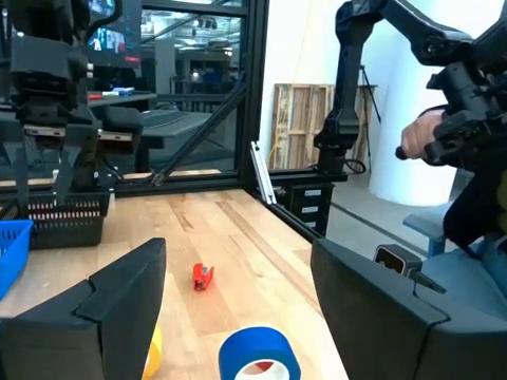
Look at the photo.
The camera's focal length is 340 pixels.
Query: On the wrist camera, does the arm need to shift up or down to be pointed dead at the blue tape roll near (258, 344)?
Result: down
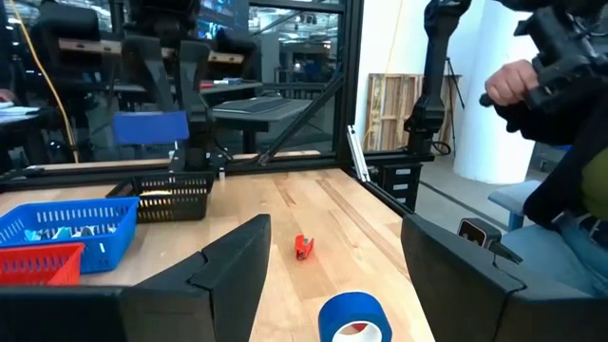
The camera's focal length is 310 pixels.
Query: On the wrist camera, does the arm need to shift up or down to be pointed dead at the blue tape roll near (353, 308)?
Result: down
